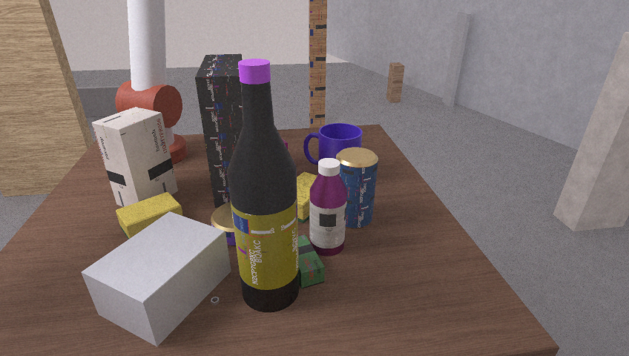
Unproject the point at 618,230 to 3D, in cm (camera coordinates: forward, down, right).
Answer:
(190.5, 26.5, 154.1)

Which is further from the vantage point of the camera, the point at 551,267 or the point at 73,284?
the point at 551,267

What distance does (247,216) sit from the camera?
40.3 centimetres

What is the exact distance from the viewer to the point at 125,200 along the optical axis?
0.661 meters

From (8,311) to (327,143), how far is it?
0.522 m

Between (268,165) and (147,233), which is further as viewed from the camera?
(147,233)

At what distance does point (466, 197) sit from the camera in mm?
2164

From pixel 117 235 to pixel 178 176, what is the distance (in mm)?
198

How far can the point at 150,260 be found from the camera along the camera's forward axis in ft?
1.474

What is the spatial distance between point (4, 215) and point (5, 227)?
0.128 m

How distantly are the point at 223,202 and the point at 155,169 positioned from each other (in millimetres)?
132

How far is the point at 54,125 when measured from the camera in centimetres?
199.3

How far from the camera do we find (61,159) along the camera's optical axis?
2.088 m

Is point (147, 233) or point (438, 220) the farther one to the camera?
point (438, 220)

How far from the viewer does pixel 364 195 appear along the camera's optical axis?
589mm

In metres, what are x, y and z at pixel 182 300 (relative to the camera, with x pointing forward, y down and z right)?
(0.451, 0.147, -0.159)

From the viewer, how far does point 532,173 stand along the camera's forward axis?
2.420 metres
